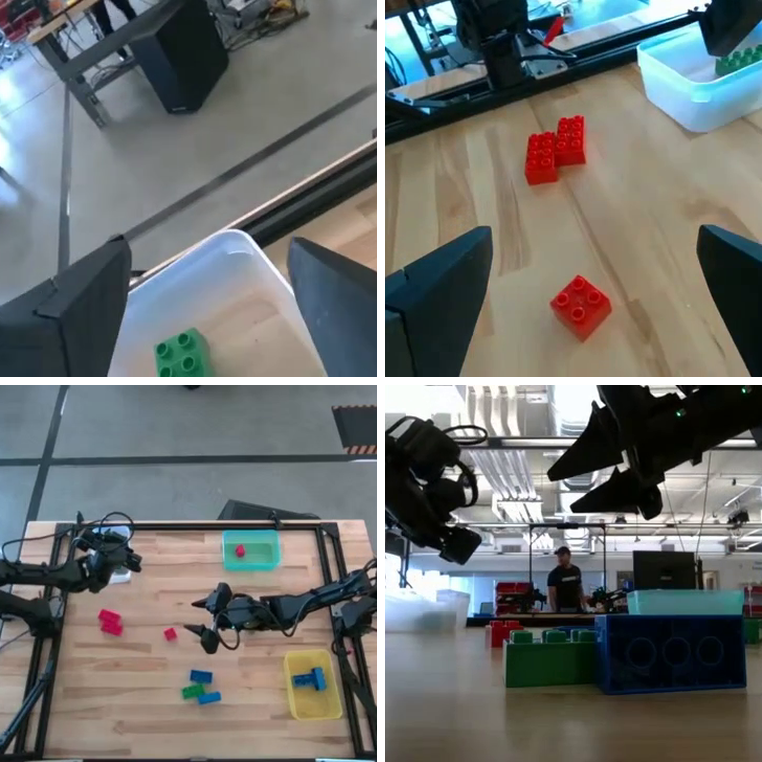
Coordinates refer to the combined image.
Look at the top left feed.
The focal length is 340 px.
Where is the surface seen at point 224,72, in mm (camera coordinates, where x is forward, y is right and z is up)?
(2432, 256, 825)

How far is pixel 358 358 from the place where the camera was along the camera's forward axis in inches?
2.84

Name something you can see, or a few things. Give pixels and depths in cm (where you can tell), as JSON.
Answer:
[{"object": "green block", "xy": [182, 354], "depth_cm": 21.5}, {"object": "clear bin", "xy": [245, 274]}]

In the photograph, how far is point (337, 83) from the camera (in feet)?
5.830

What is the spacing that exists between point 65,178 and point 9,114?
231.6 cm

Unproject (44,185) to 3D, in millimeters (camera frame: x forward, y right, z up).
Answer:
(2458, -1058, 27)

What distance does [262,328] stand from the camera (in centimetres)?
21.9

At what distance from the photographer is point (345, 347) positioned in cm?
7.6

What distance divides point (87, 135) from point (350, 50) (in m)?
1.948

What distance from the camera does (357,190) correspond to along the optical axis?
0.268 m

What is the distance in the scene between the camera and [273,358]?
20.2 centimetres

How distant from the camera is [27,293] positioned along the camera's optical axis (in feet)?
0.220

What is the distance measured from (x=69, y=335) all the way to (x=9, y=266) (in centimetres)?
216.9

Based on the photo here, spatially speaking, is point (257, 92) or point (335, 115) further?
point (257, 92)

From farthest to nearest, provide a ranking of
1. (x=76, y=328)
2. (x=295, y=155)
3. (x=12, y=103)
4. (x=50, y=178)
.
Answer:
(x=12, y=103)
(x=50, y=178)
(x=295, y=155)
(x=76, y=328)

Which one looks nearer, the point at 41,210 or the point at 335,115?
the point at 335,115

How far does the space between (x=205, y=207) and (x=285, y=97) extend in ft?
2.715

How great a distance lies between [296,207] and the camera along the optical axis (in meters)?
0.269
